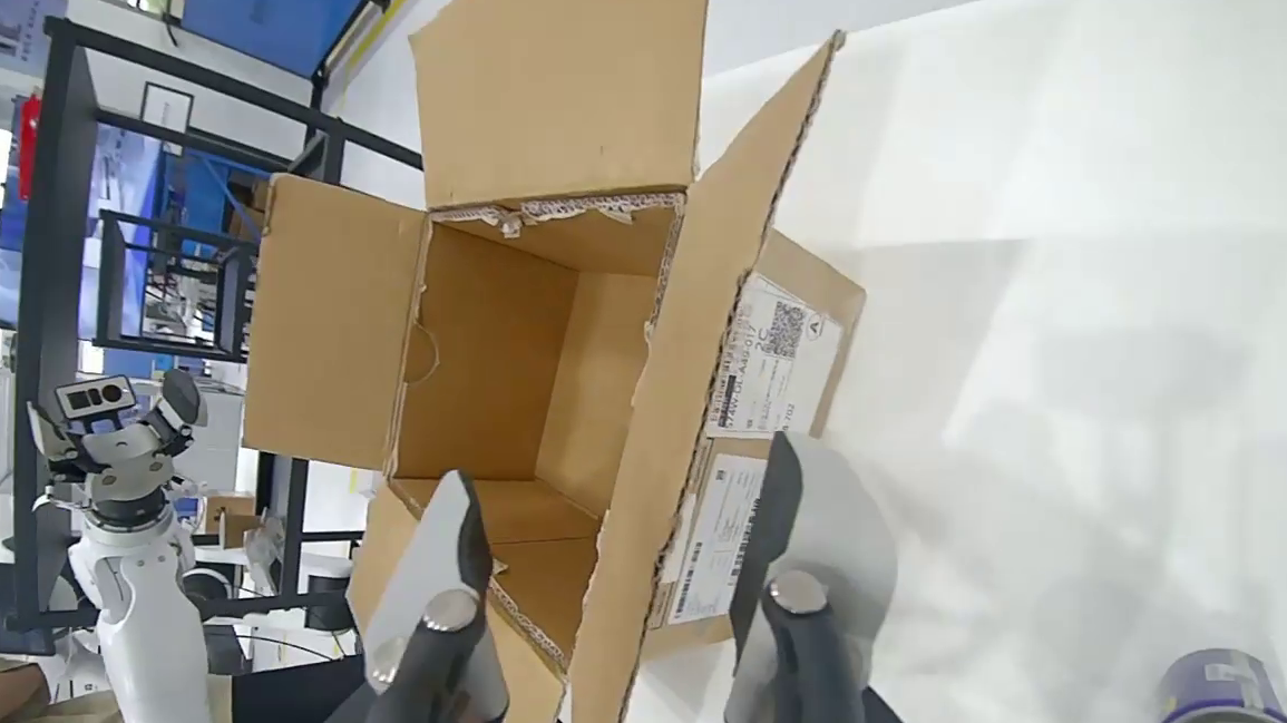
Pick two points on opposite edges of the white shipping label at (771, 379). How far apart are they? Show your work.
Real span ~ 7.8 cm
Endpoints: (753, 437), (797, 298)
Apparent span = sqrt((797 - 753)**2 + (437 - 298)**2) = 146 px
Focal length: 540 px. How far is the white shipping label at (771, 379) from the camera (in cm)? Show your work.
Depth = focal length * real span / apparent span = 540 * 7.8 / 146 = 28.8 cm
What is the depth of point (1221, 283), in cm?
20.5
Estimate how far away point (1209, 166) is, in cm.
20.8
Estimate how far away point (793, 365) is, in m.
0.303
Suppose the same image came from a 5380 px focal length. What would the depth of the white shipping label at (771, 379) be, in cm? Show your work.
Depth = focal length * real span / apparent span = 5380 * 7.8 / 146 = 287.4 cm
